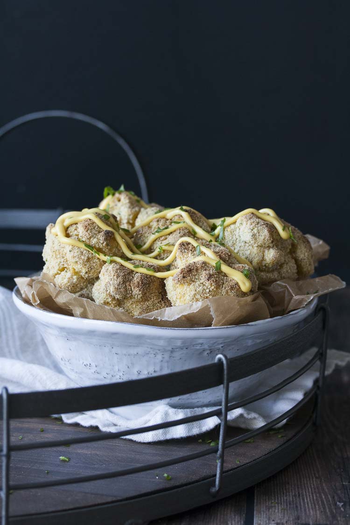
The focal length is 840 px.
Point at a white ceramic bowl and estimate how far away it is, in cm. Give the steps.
Position in the image: (154, 347)
Edge pixels: (46, 343), (300, 326)
Size in the image = √((300 - 46)² + (343 - 326)²) = 255 px
Actual size ≈ 18.4 cm
Depth = focal length · actual size / size in the image = 840 · 18.4 / 255 = 60.6 cm
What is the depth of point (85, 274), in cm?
65.4
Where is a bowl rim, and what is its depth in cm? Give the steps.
Position in the image: (125, 325)
Edge pixels: (18, 309), (310, 313)
Size in the image = √((310 - 18)² + (313 - 309)²) = 292 px
Actual size ≈ 21.3 cm
Depth = focal length · actual size / size in the image = 840 · 21.3 / 292 = 61.3 cm
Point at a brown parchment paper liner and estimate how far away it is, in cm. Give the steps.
Position in the image: (190, 311)
Edge pixels: (28, 301), (342, 285)
Size in the image = √((342 - 28)² + (301 - 285)²) = 314 px
Actual size ≈ 23.7 cm
Depth = focal length · actual size / size in the image = 840 · 23.7 / 314 = 63.4 cm
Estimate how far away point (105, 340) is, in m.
0.601
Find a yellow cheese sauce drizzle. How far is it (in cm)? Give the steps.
Position in the image: (150, 256)
Edge pixels: (51, 231), (289, 238)
Size in the image = √((289 - 51)² + (238 - 231)²) = 238 px
Actual size ≈ 19.0 cm
Depth = focal length · actual size / size in the image = 840 · 19.0 / 238 = 67.1 cm
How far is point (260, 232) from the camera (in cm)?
67.1
